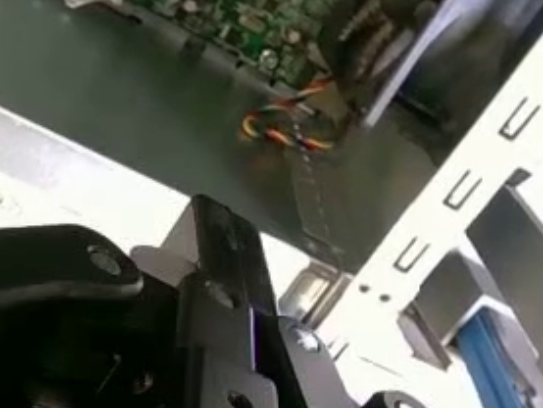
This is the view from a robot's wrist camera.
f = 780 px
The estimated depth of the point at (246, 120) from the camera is 30.1 cm.
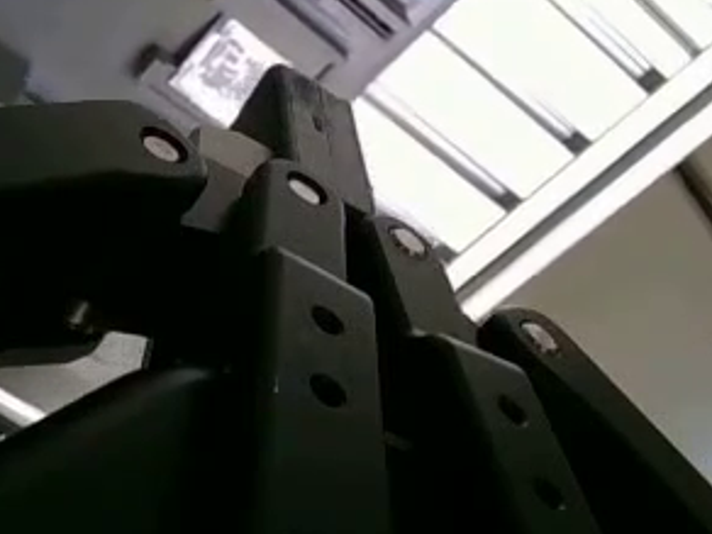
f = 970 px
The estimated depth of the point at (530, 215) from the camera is 44.3 cm.
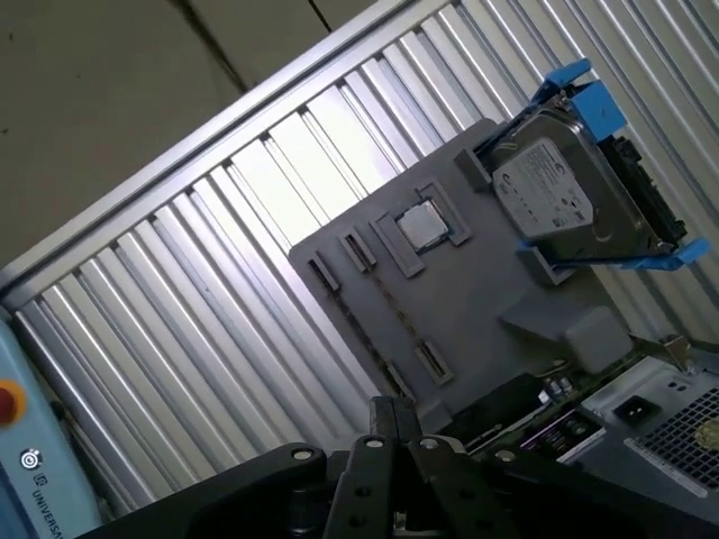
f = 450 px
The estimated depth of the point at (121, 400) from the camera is 38.0 cm.
